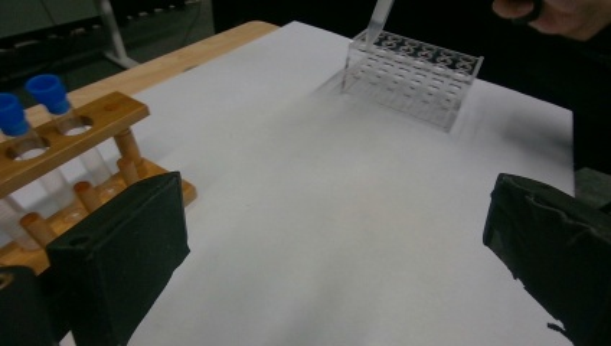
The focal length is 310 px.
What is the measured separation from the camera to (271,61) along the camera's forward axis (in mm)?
494

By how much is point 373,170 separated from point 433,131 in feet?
0.39

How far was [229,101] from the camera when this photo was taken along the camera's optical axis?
401 millimetres

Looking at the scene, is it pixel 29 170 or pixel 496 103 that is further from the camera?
pixel 496 103

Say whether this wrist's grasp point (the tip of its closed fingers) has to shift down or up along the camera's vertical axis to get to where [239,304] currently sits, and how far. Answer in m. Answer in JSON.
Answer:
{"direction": "down", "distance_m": 0.086}

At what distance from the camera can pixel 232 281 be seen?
230 millimetres

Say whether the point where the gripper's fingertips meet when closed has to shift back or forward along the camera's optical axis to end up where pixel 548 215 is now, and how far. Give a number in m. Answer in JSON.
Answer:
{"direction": "back", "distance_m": 0.046}

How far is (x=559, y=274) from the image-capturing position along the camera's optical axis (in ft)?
0.21

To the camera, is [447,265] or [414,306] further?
[447,265]

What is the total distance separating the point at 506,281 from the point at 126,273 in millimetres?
284

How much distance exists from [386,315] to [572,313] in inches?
6.95

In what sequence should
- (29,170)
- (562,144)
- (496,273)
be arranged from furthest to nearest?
(562,144)
(496,273)
(29,170)

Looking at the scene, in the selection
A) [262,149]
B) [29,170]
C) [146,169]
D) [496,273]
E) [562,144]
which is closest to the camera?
[29,170]

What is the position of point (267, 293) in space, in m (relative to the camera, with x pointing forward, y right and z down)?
(0.227, -0.027, 0.088)

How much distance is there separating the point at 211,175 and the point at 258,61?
0.844ft

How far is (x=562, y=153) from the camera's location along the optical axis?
15.25 inches

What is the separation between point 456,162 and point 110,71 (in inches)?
68.76

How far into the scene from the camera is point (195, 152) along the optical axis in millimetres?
327

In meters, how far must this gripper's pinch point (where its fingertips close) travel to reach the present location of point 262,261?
0.15

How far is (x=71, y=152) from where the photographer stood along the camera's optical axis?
7.76 inches

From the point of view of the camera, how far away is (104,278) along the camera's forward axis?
5.7 centimetres

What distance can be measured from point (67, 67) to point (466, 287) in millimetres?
1967

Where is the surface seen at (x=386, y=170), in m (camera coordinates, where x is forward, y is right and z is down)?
(0.333, 0.088, -0.002)

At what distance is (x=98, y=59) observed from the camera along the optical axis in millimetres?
1641

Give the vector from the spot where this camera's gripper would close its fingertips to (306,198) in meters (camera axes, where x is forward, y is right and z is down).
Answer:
(0.184, -0.009, 0.017)

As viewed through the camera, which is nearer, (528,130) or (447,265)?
(447,265)

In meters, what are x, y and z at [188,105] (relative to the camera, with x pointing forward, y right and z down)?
(0.385, -0.144, -0.083)
